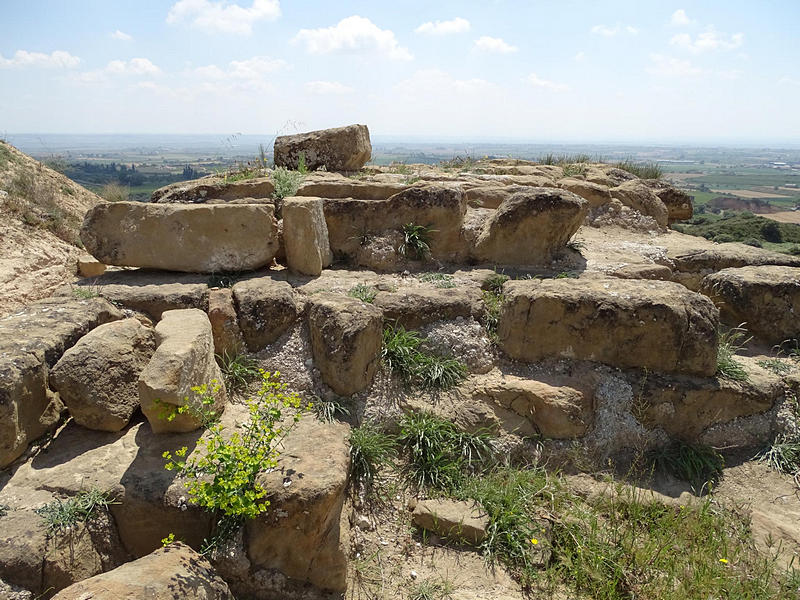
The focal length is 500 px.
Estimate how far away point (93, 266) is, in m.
5.367
